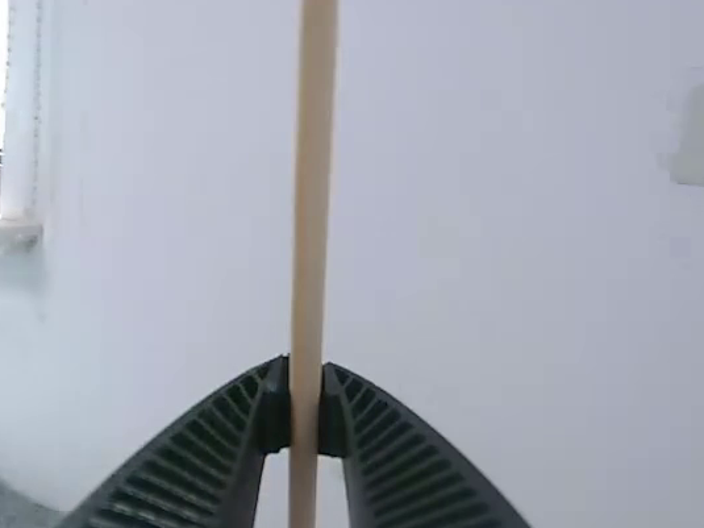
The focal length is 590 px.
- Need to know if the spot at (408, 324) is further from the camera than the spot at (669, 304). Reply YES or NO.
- YES
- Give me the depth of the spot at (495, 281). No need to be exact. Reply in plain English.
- The scene depth at the spot at (495, 281) is 398 mm.
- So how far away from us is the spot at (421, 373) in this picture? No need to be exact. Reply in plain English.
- From where the picture was taken, the spot at (421, 373) is about 427 mm away.
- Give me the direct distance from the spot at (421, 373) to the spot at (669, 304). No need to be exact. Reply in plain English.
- Taking depth into account, the spot at (421, 373) and the spot at (669, 304) are 164 mm apart.
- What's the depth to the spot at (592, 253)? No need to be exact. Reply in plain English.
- The range from the camera to the spot at (592, 253) is 371 mm.
